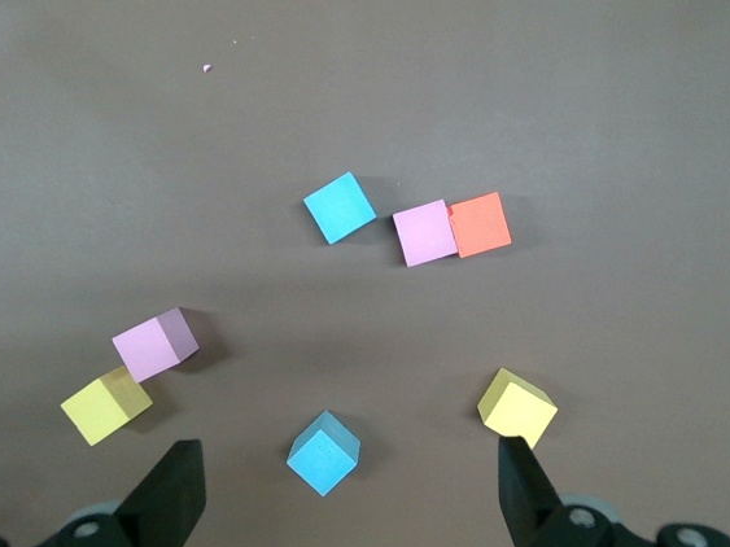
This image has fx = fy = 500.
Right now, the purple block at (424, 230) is 40.8 centimetres from the gripper tips.
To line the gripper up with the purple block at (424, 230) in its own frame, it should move 5.8 centimetres to the right and 4.8 centimetres up.
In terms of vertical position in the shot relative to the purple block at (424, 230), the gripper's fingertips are further down.
